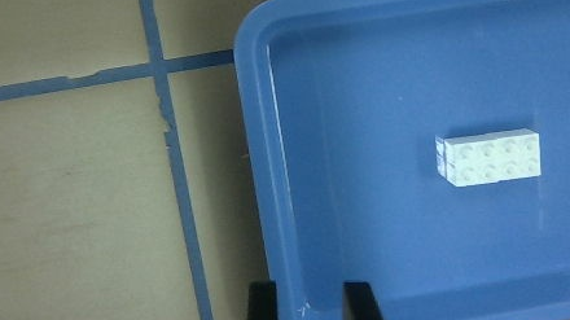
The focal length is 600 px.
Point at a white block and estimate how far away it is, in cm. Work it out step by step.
Pixel: (494, 157)
Endpoints: (437, 163), (540, 153)
Apparent span = √((540 − 437)² + (163 − 153)²) = 103 px
True span ≈ 7.3 cm
Depth = focal length × true span / apparent span = 600 × 7.3 / 103 = 42.5 cm
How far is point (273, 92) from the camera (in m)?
0.434
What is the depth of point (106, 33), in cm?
42.3
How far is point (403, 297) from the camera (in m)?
0.471
